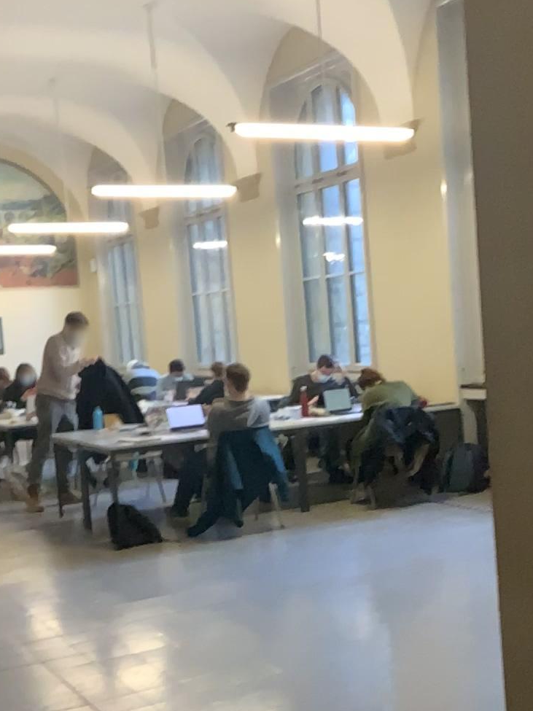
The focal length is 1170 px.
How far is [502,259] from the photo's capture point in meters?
3.11

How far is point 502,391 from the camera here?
3.19 m

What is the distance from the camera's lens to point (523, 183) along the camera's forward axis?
3020mm

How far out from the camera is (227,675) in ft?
16.2

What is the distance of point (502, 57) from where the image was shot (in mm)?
3123
